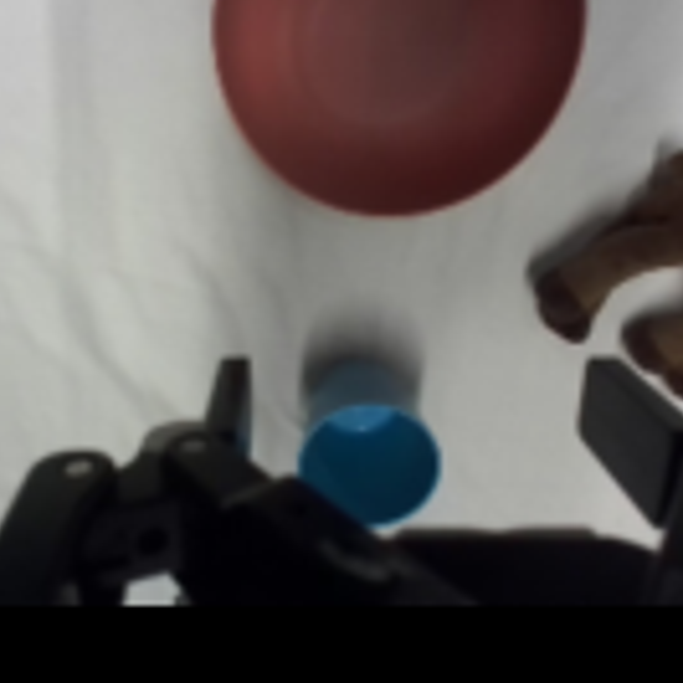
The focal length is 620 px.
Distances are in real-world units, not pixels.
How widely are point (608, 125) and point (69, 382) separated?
0.38 meters

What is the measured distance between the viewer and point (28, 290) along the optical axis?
1.283 feet

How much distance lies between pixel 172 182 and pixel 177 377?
0.13 metres

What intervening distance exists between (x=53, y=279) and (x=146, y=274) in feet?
0.20

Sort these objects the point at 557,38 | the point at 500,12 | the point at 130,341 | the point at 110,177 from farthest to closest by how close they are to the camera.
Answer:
the point at 130,341, the point at 110,177, the point at 500,12, the point at 557,38

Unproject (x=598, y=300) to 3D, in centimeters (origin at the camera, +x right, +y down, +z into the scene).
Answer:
(15.1, -2.5, 37.4)

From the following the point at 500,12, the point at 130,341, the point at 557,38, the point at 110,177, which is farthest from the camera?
the point at 130,341

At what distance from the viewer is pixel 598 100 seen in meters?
0.36

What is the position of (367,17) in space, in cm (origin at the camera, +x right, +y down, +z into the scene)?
(1.4, -18.2, 33.6)

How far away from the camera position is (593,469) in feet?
1.51

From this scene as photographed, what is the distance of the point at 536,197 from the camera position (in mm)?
382

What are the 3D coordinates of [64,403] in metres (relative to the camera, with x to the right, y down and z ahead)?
(-0.192, 0.042, 0.424)

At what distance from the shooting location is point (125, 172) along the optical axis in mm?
365

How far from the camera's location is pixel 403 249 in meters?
0.39

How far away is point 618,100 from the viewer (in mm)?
362

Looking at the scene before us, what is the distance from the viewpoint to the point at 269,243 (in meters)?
0.39

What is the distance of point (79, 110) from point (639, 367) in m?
0.38

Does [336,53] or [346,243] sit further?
[346,243]

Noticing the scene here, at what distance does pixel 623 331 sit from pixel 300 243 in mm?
219

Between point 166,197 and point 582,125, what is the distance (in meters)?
0.25

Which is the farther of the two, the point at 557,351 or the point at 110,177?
the point at 557,351

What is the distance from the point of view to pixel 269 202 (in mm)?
376

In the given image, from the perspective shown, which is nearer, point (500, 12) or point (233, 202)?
point (500, 12)
